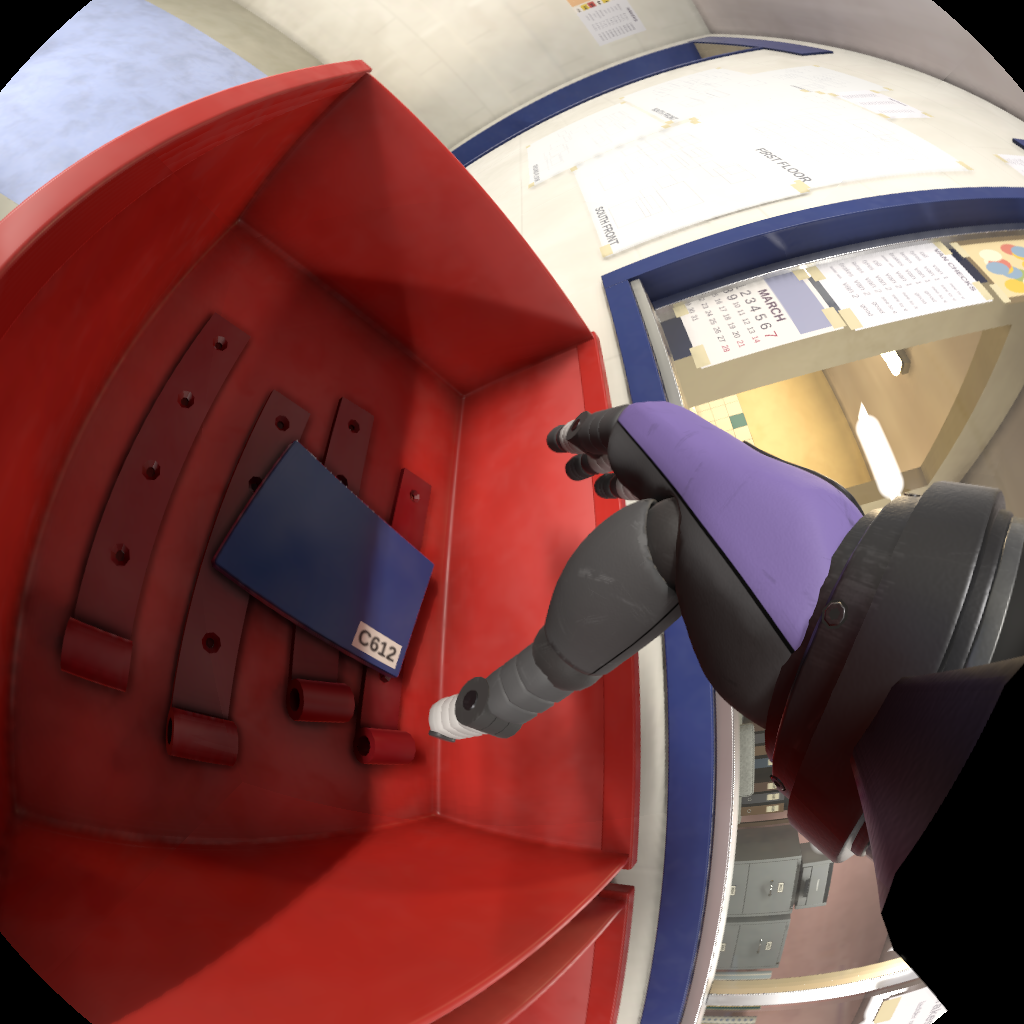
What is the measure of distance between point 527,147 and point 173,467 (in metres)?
1.557

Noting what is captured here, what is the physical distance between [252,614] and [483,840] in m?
0.217

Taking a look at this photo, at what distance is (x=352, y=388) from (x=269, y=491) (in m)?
0.132

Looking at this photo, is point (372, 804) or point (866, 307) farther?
point (866, 307)

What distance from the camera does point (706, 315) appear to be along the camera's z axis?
1.390 ft

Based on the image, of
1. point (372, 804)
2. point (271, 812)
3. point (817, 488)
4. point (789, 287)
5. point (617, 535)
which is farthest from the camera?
point (789, 287)

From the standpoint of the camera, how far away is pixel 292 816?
170mm

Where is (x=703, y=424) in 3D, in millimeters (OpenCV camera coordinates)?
(50, -23, 95)

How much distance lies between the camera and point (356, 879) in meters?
0.134

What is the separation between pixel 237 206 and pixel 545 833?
49.6 cm

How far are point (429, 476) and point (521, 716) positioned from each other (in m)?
0.284

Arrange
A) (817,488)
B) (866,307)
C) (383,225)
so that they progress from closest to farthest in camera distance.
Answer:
1. (817,488)
2. (383,225)
3. (866,307)

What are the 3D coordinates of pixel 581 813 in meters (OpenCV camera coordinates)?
(0.045, 0.197, 0.207)

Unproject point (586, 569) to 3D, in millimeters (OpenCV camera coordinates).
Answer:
(17, 13, 88)

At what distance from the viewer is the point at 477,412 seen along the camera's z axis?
1.361 ft

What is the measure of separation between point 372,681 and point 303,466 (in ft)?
0.507

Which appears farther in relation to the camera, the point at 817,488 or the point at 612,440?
the point at 612,440

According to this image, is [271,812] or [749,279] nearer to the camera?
[271,812]

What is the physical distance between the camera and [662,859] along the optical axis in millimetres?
209

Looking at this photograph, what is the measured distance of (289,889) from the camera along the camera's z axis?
106mm

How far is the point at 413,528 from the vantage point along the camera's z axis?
32.5 cm

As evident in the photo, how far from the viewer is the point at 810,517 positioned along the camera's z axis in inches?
2.01

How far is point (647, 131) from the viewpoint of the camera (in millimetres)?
624
